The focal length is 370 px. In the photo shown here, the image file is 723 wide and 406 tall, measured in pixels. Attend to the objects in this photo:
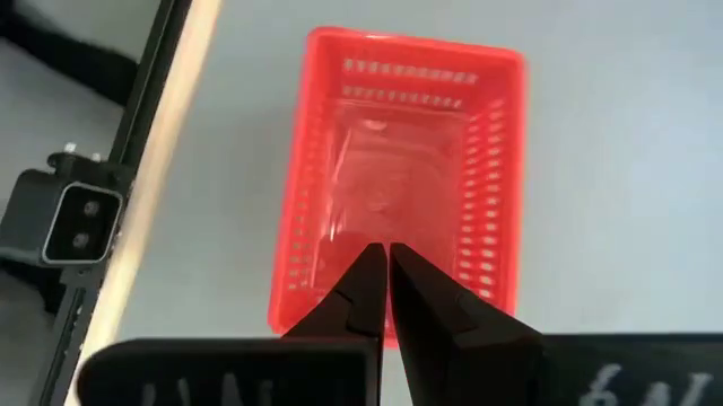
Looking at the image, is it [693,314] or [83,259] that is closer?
[83,259]

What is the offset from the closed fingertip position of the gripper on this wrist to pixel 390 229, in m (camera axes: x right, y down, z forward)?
(0.009, -0.001, 0.122)

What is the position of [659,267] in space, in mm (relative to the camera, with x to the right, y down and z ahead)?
(196, 44, 238)

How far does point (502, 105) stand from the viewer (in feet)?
0.647

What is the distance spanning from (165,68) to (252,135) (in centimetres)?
7.6

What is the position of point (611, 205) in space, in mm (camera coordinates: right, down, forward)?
(167, 3, 243)

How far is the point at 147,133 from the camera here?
23.7cm

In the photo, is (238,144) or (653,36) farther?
(653,36)

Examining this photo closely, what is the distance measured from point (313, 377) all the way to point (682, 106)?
328 mm

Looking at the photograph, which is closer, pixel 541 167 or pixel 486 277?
pixel 486 277

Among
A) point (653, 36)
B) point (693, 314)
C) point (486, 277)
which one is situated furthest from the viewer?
point (653, 36)

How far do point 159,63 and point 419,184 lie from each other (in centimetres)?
19.0

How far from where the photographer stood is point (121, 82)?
24.6 cm

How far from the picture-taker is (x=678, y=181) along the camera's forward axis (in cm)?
24.7

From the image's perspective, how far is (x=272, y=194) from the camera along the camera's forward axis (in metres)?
0.235

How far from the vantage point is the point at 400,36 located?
186mm

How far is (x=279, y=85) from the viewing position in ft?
0.803

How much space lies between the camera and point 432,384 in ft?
0.221

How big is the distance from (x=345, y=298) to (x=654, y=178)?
0.269 m

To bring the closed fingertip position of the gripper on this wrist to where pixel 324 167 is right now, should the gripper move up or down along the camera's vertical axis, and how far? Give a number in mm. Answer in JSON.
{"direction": "up", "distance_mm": 39}

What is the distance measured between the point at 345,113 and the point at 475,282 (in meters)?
0.127

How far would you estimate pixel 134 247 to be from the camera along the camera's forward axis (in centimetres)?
22.7

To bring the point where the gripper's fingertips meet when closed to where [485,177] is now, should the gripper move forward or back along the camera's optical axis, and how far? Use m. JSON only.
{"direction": "forward", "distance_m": 0.098}

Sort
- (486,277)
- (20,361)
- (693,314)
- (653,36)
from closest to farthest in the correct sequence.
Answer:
(486,277)
(20,361)
(693,314)
(653,36)

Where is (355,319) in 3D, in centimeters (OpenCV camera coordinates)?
(-0.1, 2.1, 6.4)

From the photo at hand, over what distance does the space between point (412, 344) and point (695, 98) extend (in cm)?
30.3

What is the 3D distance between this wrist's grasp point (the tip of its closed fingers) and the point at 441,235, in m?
0.128
